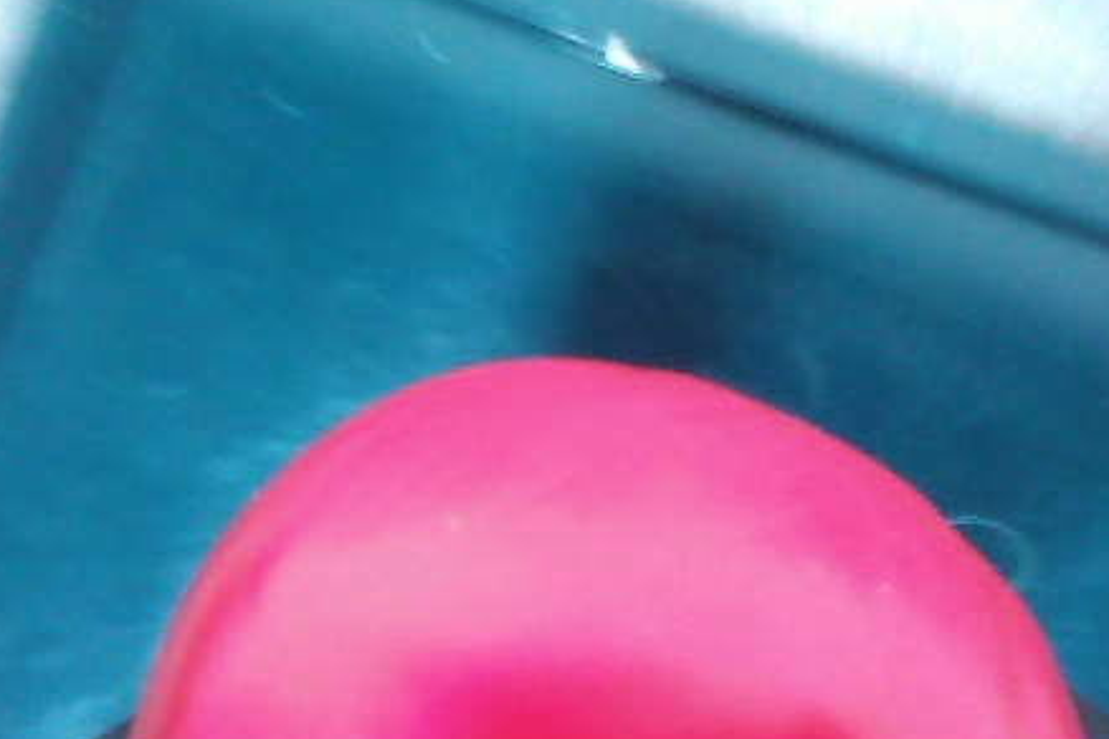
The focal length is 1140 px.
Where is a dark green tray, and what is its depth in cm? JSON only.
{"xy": [335, 145], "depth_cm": 18.2}
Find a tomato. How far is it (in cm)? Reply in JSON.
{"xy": [578, 651], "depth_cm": 7.0}
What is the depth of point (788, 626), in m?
0.072
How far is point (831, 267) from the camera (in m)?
0.176
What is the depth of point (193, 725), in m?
0.076
